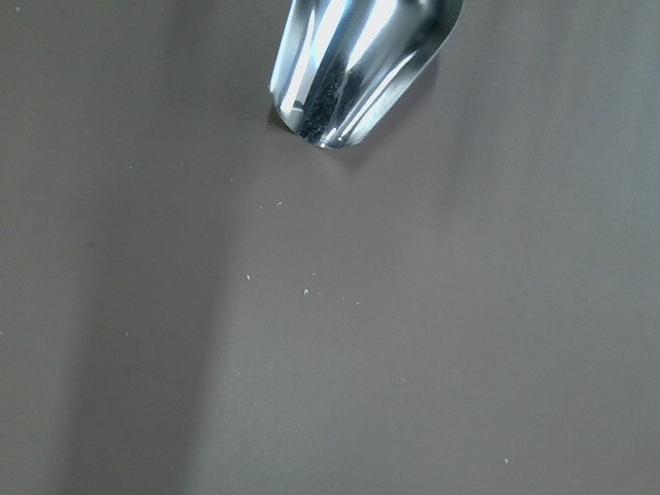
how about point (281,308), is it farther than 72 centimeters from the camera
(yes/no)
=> No
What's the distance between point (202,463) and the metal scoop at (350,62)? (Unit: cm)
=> Approx. 29.0 centimeters
